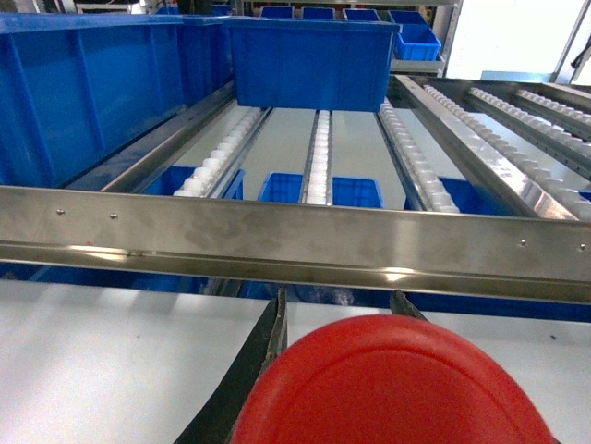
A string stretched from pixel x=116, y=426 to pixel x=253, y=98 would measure 64 cm.
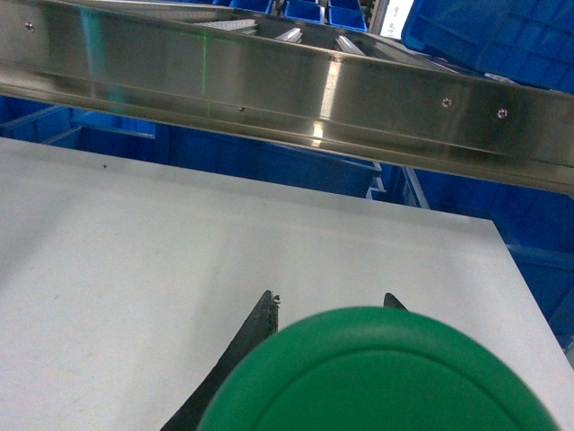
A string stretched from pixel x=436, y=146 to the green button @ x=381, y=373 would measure 37 cm.
